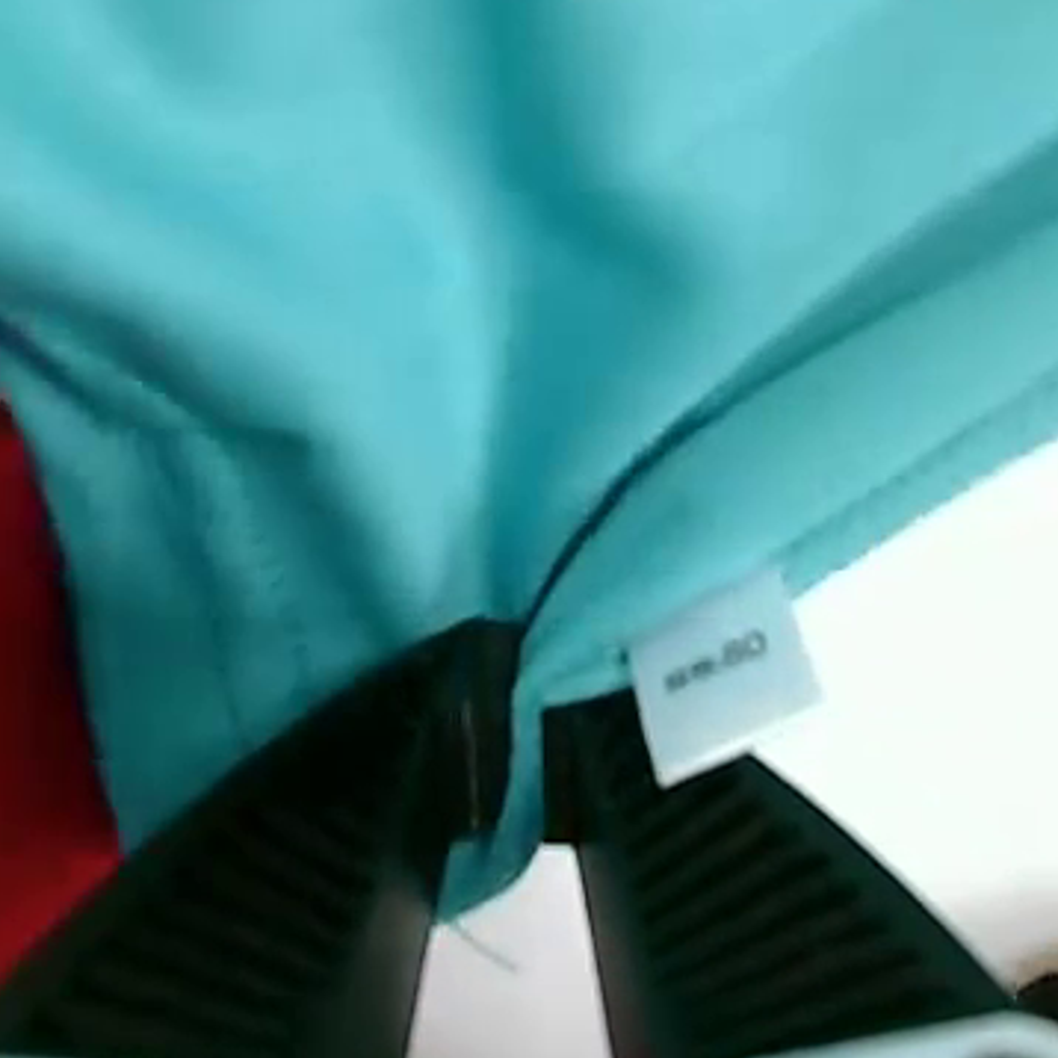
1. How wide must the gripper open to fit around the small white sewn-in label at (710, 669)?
1.5cm.
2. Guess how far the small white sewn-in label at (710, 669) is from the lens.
11.5cm.
